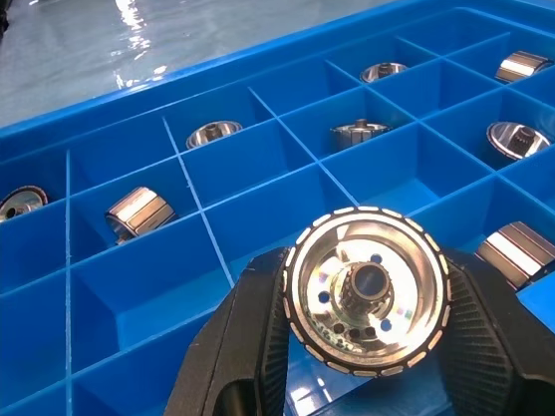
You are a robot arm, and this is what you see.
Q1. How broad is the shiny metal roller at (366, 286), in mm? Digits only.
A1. 33

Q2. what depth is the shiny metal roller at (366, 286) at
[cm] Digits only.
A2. 7.8

